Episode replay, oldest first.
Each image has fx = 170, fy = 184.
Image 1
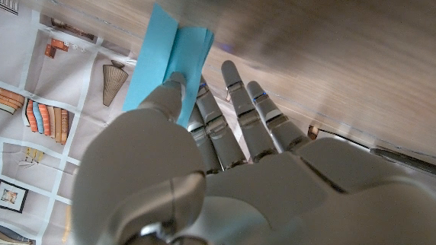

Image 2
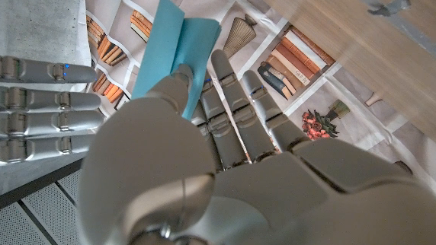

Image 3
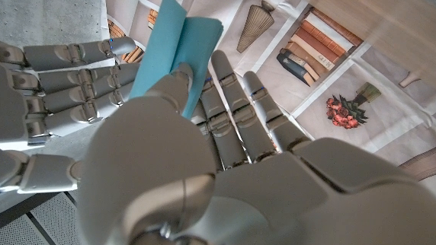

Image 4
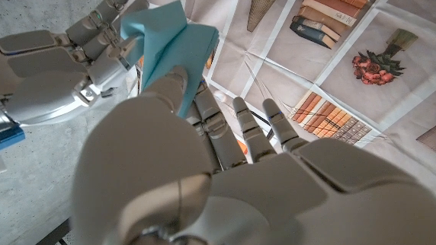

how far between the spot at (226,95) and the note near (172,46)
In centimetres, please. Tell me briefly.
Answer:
approx 51.5 centimeters
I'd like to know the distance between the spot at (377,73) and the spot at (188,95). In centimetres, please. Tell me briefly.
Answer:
I get 51.0 centimeters.
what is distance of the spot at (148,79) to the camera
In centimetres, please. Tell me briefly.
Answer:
I'd say 13.9 centimeters.
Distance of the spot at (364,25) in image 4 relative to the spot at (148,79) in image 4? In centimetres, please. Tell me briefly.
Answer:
50.8 centimeters
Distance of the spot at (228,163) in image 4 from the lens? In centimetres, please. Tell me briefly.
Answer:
Its depth is about 11.9 centimeters.
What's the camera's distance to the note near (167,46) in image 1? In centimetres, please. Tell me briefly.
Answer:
Roughly 12.9 centimeters from the viewpoint.
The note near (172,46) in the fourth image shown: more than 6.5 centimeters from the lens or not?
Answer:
Yes.
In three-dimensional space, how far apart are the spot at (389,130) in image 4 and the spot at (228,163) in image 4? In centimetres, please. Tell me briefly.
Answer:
Around 55.0 centimeters, point to point.
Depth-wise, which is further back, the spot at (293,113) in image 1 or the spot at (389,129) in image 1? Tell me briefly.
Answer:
That's the spot at (293,113) in image 1.
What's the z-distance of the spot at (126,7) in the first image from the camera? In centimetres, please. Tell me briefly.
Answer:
Looks like 14.9 centimeters.
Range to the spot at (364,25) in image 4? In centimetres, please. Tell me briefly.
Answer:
Estimated at 41.3 centimeters.
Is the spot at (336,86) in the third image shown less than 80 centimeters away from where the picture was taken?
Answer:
Yes.
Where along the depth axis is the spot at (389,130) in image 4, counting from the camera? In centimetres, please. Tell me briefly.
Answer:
Its depth is about 46.3 centimeters.
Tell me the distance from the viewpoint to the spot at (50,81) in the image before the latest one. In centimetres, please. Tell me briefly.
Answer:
Around 14.0 centimeters.
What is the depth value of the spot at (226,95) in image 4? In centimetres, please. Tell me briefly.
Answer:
65.1 centimeters, roughly.
